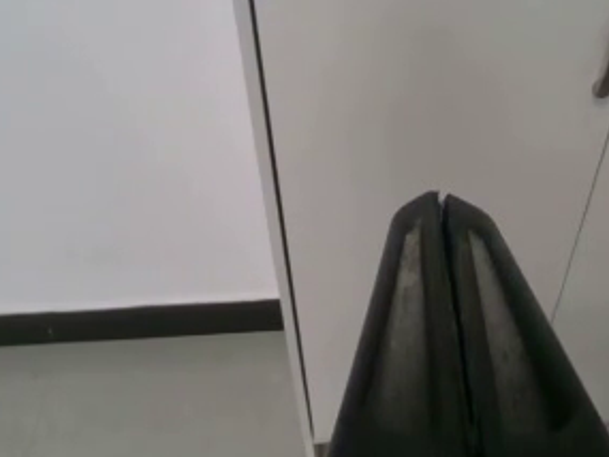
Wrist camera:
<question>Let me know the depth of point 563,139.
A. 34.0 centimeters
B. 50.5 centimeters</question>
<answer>B</answer>
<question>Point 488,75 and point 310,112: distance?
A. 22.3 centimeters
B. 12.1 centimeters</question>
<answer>B</answer>
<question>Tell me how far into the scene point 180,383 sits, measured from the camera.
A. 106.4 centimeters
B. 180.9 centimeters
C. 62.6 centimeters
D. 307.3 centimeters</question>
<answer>A</answer>
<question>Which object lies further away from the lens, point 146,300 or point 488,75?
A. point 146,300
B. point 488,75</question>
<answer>A</answer>
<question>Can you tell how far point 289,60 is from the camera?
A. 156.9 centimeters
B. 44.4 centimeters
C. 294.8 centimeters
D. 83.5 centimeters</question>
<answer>B</answer>
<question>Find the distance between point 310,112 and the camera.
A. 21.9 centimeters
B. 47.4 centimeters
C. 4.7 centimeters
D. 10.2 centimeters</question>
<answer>B</answer>
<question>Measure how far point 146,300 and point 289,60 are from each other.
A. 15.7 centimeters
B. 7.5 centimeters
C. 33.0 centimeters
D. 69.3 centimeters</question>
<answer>D</answer>
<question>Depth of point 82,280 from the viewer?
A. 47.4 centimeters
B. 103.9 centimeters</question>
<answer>B</answer>
